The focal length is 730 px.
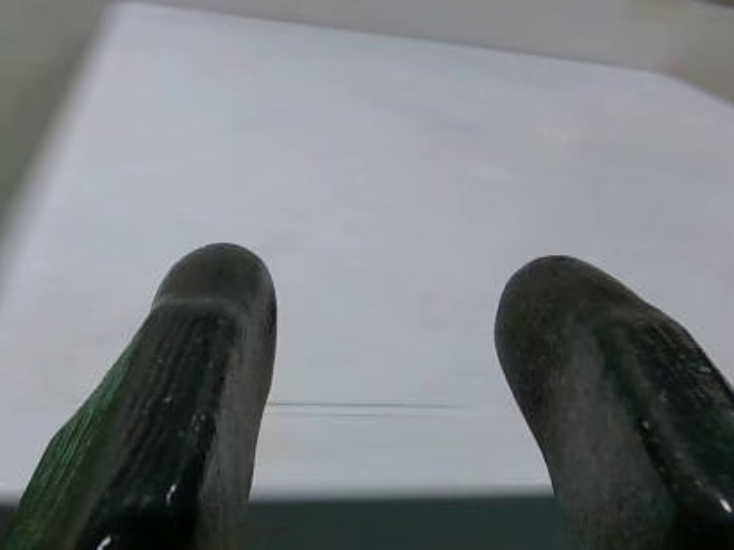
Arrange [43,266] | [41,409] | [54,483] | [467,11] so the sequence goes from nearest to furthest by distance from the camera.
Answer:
[54,483] < [41,409] < [43,266] < [467,11]

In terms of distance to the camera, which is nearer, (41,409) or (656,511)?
(656,511)

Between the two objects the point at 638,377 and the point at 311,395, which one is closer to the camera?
the point at 638,377

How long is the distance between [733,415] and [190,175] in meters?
0.410

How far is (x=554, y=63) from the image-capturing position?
3.177 feet

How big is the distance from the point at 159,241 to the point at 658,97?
2.387 feet

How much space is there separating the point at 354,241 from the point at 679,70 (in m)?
0.881

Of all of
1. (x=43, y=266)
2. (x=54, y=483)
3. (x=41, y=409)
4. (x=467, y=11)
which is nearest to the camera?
(x=54, y=483)

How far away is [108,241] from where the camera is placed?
34.4 cm

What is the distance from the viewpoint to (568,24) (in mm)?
1001

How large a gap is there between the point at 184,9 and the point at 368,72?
10.76 inches

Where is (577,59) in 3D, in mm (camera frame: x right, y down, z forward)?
(303, -310, 1030)

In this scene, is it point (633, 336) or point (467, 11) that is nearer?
point (633, 336)

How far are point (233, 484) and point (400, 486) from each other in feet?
0.601

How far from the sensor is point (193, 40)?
0.787 meters

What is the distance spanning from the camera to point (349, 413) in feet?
0.910

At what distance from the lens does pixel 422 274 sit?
0.387 meters

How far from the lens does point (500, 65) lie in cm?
90.2

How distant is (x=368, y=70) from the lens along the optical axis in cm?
78.6

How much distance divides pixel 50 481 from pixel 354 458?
203 millimetres

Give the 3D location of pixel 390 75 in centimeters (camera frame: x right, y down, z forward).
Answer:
(2.6, -21.9, 78.4)

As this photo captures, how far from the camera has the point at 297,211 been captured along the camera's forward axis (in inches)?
16.90

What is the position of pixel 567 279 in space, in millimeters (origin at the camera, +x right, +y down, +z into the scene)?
(25, 0, 92)
